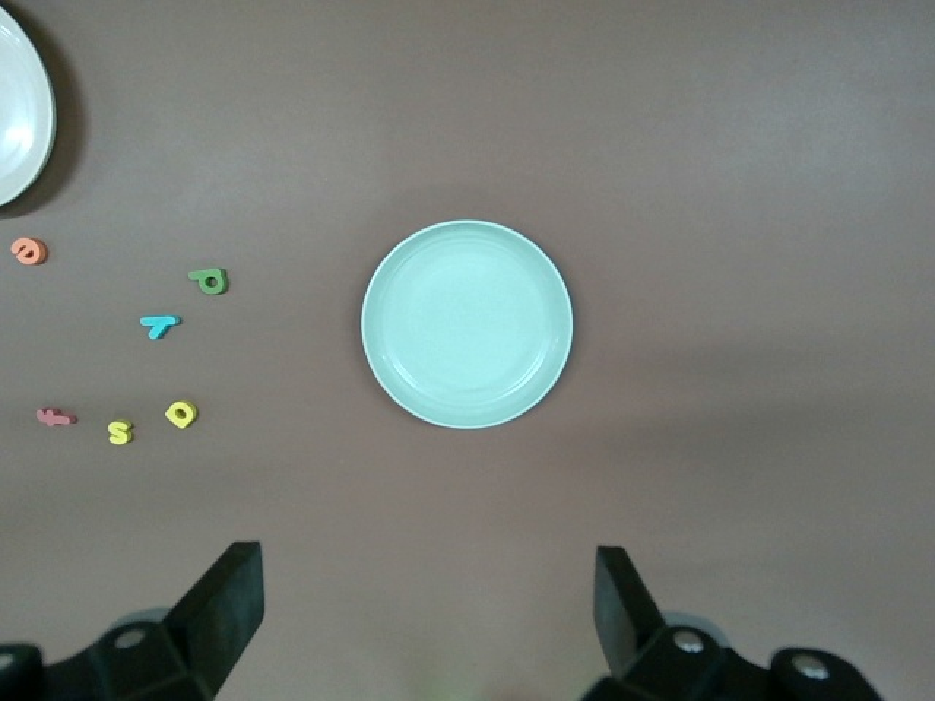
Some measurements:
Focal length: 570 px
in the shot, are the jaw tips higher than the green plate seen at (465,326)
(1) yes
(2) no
2

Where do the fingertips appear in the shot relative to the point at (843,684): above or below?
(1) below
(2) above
2

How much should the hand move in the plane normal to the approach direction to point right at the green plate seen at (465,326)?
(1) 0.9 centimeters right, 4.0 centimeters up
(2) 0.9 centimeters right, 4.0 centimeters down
1

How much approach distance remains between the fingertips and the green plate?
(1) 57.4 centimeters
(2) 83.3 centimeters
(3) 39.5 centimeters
3

